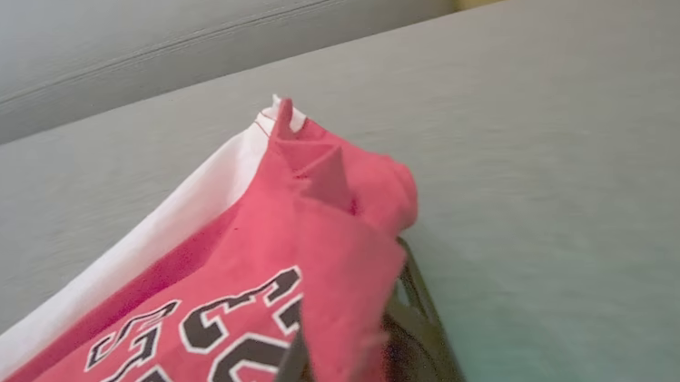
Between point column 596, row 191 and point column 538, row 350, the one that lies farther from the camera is point column 596, row 191.
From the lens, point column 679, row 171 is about 6.8 inches away.
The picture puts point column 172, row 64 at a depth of 17.1 inches.
